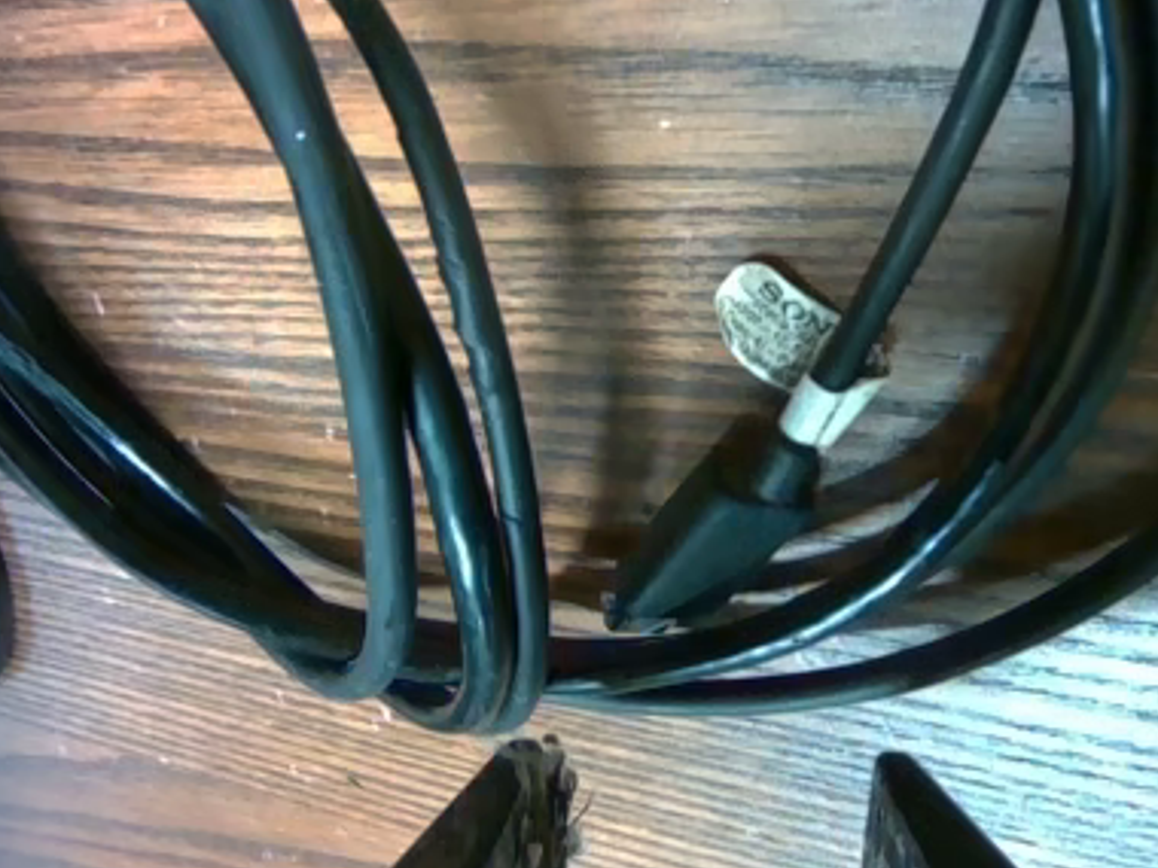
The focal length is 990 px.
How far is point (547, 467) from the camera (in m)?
0.11
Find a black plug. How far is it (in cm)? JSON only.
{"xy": [732, 513], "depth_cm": 9.6}
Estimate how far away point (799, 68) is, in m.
0.08
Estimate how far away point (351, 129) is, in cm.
9.9
